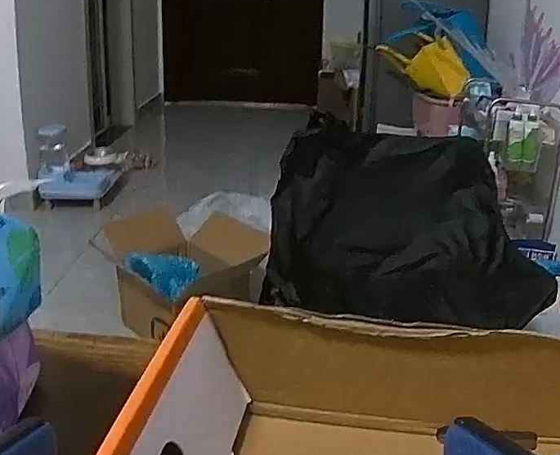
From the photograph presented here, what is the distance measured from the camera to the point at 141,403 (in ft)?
0.733

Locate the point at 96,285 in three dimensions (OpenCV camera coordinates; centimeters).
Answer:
(-60.6, 18.7, 195.2)

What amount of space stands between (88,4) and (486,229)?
270.4cm

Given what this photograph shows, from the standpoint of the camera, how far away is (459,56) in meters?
2.229

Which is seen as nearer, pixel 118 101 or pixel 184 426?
pixel 184 426

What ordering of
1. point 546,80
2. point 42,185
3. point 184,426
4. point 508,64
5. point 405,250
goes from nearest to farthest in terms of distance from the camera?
point 184,426 → point 405,250 → point 546,80 → point 508,64 → point 42,185

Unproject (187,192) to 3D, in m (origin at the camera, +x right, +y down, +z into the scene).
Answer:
(-0.419, -0.162, 2.766)

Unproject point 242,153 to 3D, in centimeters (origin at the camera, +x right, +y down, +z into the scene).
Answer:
(-20.3, -40.3, 333.0)

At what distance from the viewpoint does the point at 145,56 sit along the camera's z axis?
162.76 inches

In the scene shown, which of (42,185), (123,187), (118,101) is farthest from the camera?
(118,101)

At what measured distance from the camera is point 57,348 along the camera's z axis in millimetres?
375

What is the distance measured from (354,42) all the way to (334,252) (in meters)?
3.340

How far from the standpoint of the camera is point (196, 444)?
10.12 inches

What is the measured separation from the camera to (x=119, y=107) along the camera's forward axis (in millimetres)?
3663

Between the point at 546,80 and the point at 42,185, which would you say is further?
the point at 42,185

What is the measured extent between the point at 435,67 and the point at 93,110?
1948 millimetres

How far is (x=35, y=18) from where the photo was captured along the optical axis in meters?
2.418

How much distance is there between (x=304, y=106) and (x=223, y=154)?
1299 mm

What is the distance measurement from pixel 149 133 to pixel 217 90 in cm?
96.7

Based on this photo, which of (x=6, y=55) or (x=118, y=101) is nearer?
(x=6, y=55)

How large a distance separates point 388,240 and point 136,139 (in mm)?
2511

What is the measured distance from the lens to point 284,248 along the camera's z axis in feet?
3.865

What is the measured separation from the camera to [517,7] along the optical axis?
2.149 meters
